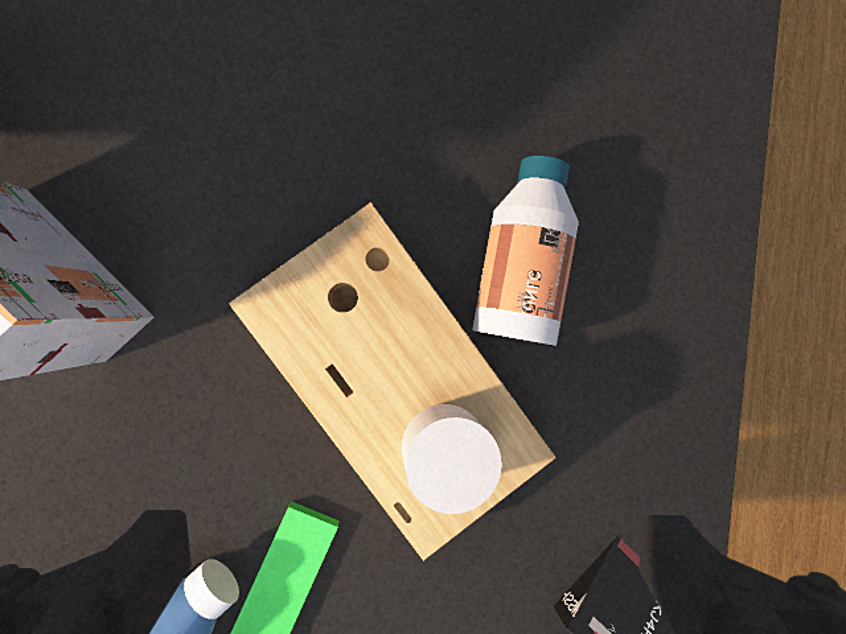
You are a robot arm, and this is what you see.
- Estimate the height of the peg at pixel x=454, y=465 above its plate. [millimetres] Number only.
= 39
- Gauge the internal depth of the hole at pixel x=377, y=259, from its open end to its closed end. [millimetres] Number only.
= 12
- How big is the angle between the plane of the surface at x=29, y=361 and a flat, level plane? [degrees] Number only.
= 90
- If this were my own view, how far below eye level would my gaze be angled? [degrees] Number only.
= 85
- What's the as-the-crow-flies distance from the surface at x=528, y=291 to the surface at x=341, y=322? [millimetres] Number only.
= 109
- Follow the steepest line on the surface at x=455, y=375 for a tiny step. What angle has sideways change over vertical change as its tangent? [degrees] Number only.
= 90
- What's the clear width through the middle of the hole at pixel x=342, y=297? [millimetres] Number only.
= 17
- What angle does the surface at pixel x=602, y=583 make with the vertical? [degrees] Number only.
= 68
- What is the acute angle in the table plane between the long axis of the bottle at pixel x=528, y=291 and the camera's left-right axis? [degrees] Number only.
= 80
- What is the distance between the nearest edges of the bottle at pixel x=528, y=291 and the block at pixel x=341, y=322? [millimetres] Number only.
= 6
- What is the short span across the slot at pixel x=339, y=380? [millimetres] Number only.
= 5
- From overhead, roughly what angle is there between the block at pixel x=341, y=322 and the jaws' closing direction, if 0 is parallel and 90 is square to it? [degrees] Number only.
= 53
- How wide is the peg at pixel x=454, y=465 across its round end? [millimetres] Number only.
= 50
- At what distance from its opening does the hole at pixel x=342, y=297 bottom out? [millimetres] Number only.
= 34
